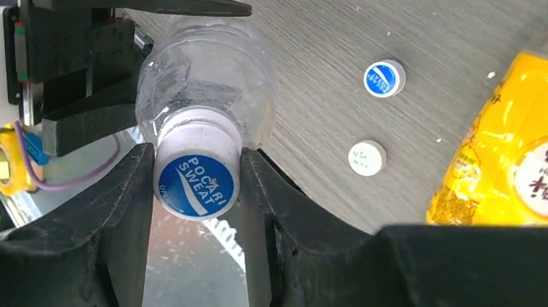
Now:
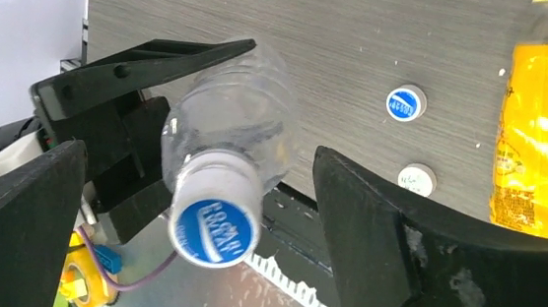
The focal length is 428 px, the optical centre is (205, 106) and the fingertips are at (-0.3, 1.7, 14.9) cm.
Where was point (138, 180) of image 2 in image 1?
[88, 98]
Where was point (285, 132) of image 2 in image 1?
[265, 100]
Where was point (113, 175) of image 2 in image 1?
[64, 83]
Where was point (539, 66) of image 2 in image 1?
[536, 81]
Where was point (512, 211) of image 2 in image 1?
[451, 214]
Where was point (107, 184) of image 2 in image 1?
[56, 90]
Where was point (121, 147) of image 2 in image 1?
[82, 57]
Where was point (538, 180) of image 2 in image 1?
[488, 192]
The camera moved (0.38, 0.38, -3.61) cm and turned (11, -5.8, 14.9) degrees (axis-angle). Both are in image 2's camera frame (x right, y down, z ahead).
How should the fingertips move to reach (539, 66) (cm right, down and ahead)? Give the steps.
In image 1: (536, 81)
Lens distortion: small
With the camera's turn undone = (536, 81) rotated by (-11, 5.8, -14.9) degrees = (597, 67)
Disparity in x = 597 - 539 = 58 px
Pixels from centre = 597 - 205 = 392 px
Depth = (focal length × move right - pixels from centre × move ahead) / disparity = (428 × 0.38 - 392 × (-3.61)) / 58 = (162.64 - (-1415.12)) / 58 = 1577.76 / 58 = 27.2 cm
Right of the camera ≈ 21.6 cm
Down from the camera ≈ -2.6 cm
From the fingertips = (right, down, depth) - fingertips = (21.6, -2.6, 27.2) - (-0.3, 1.7, 14.9) = (21.9, -4.3, 12.3) cm
If I closed now, would that point be between the fingertips? no
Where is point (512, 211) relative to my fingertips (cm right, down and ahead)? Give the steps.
In image 1: (451, 214)
Lens distortion: small
With the camera's turn undone = (451, 214) rotated by (-11, 5.8, -14.9) degrees = (563, 233)
Disparity in x = 563 - 512 = 51 px
Pixels from centre = 563 - 205 = 358 px
Depth = (focal length × move right - pixels from centre × move ahead) / disparity = (428 × 0.38 - 358 × (-3.61)) / 51 = (162.64 - (-1292.38)) / 51 = 1455.02 / 51 = 28.5 cm
Right of the camera ≈ 20.7 cm
Down from the camera ≈ 7.0 cm
From the fingertips = (right, down, depth) - fingertips = (20.7, 7.0, 28.5) - (-0.3, 1.7, 14.9) = (21.0, 5.3, 13.6) cm
If I closed now, would that point be between the fingertips? no
